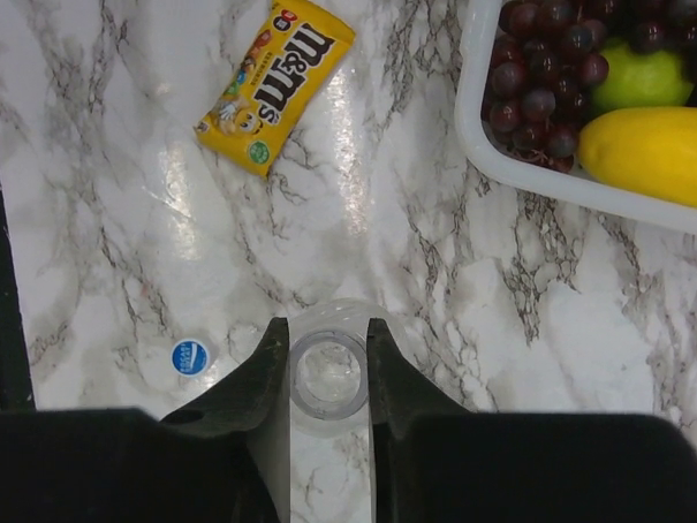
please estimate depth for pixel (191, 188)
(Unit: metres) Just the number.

0.335

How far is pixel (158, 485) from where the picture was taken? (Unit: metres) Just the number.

0.047

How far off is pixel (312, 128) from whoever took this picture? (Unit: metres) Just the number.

0.339

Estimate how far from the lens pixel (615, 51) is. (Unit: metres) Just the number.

0.281

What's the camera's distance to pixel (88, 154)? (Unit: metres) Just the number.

0.330

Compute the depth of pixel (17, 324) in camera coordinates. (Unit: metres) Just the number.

0.333

